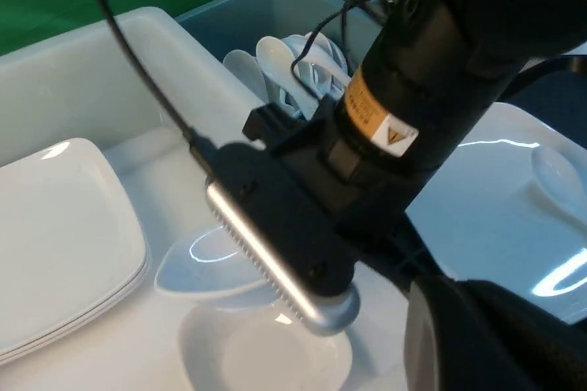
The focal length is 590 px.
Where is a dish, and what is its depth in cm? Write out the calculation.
Pixel: (248, 350)
Opposite edges: (179, 347), (351, 347)
Size in the image = 351 - 179 = 172 px
Real size ≈ 13.9 cm
Depth = focal length × real size / size in the image = 590 × 13.9 / 172 = 47.7 cm
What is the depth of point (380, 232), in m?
0.293
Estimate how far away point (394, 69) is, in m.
0.247
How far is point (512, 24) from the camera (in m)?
0.211
